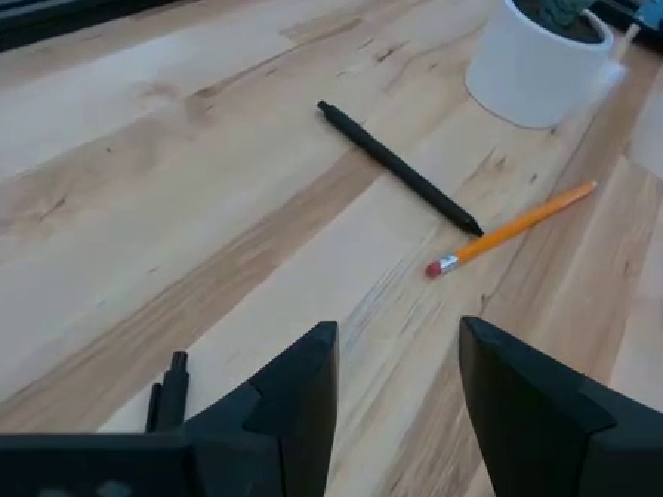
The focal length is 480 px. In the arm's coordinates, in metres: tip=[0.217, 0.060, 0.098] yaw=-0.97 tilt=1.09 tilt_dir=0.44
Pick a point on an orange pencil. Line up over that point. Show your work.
Orange pencil: pixel (566, 198)
Where the gripper would land: (298, 482)
Gap right in the picture ≈ 0.178 m
Gap up in the picture ≈ 0.202 m
Picture right, in the arm's axes = (cos(yaw), sin(yaw)) = (cos(-0.97), sin(-0.97)) = (0.565, -0.825)
Picture up, in the arm's axes = (-sin(yaw), cos(yaw)) = (0.825, 0.565)
Move = gap right · picture right + gap up · picture up = 0.178 · (0.565, -0.825) + 0.202 · (0.825, 0.565) = (0.267, -0.033) m
Goal = tip + move = (0.217, 0.060) + (0.267, -0.033) = (0.484, 0.027) m
Length of the move = √(0.267² + (-0.033)²) = 0.269 m
Lined up already (within 0.02 m)? 0.269 ≥ 0.02, so no
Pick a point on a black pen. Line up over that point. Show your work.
Black pen: pixel (349, 127)
Where the gripper would land: (298, 482)
Gap right in the picture ≈ 0.015 m
Gap up in the picture ≈ 0.226 m
Picture right, in the arm's axes = (cos(yaw), sin(yaw)) = (cos(-0.97), sin(-0.97)) = (0.565, -0.825)
Picture up, in the arm's axes = (-sin(yaw), cos(yaw)) = (0.825, 0.565)
Move = gap right · picture right + gap up · picture up = 0.015 · (0.565, -0.825) + 0.226 · (0.825, 0.565) = (0.195, 0.115) m
Goal = tip + move = (0.217, 0.060) + (0.195, 0.115) = (0.412, 0.175) m
Length of the move = √(0.195² + 0.115²) = 0.226 m
Lined up already (within 0.02 m)? 0.226 ≥ 0.02, so no
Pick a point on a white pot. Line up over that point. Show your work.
White pot: pixel (533, 71)
Where the gripper would land: (298, 482)
Gap right in the picture ≈ 0.149 m
Gap up in the picture ≈ 0.291 m
Picture right, in the arm's axes = (cos(yaw), sin(yaw)) = (cos(-0.97), sin(-0.97)) = (0.565, -0.825)
Picture up, in the arm's axes = (-sin(yaw), cos(yaw)) = (0.825, 0.565)
Move = gap right · picture right + gap up · picture up = 0.149 · (0.565, -0.825) + 0.291 · (0.825, 0.565) = (0.324, 0.041) m
Goal = tip + move = (0.217, 0.060) + (0.324, 0.041) = (0.541, 0.101) m
Length of the move = √(0.324² + 0.041²) = 0.327 m
Lined up already (within 0.02 m)? 0.327 ≥ 0.02, so no
